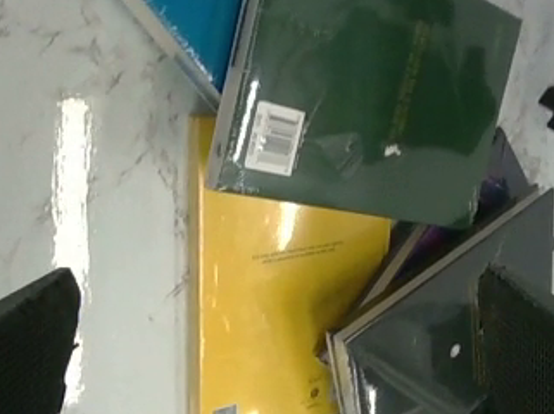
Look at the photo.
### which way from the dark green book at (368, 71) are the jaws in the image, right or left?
left

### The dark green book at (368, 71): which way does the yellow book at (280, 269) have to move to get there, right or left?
right

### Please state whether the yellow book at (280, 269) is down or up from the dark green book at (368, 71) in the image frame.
down

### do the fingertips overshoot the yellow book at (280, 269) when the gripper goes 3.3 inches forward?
no

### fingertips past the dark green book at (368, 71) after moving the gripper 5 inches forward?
no

